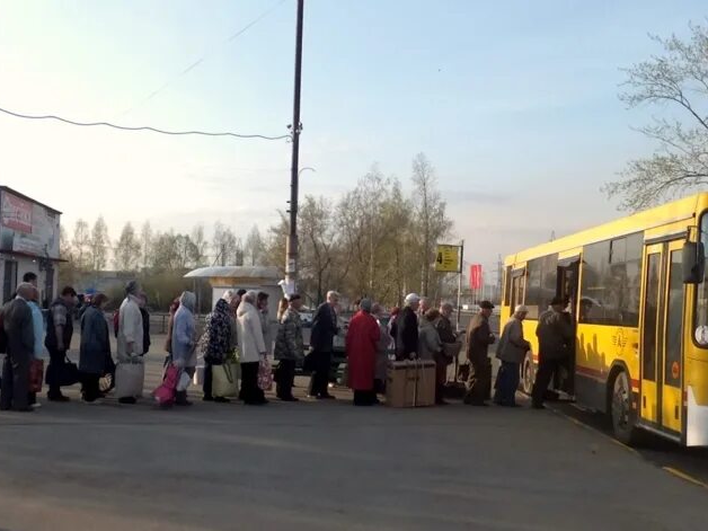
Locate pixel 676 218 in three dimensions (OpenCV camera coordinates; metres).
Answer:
(3.77, -0.55, 10.69)

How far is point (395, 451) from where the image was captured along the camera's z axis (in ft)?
36.5

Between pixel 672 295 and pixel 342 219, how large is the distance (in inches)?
1610

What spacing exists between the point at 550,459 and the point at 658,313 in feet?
7.06

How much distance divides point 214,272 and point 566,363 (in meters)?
18.5

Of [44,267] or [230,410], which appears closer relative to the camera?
[230,410]

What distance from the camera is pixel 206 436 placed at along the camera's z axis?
1176cm

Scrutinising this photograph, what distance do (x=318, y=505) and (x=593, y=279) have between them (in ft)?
25.4

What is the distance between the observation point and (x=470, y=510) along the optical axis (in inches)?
322

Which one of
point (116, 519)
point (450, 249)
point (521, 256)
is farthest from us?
point (450, 249)

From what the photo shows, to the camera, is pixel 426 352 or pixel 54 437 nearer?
pixel 54 437

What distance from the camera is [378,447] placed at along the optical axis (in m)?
11.4

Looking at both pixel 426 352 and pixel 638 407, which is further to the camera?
pixel 426 352

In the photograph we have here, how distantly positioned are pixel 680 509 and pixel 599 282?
20.1 feet

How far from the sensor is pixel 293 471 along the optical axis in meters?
9.74

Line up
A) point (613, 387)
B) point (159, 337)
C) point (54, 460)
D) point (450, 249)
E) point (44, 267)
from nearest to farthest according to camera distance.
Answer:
1. point (54, 460)
2. point (613, 387)
3. point (450, 249)
4. point (159, 337)
5. point (44, 267)

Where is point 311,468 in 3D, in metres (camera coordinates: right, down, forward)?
(-0.45, 2.17, 9.94)

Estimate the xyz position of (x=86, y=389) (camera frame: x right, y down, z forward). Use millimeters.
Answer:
(-4234, 1963, 14801)

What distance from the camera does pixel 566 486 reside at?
30.7ft

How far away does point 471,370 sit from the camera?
16.3 meters

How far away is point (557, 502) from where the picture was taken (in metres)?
8.58

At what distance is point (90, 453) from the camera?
10.4 m

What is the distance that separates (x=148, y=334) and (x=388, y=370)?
409 centimetres
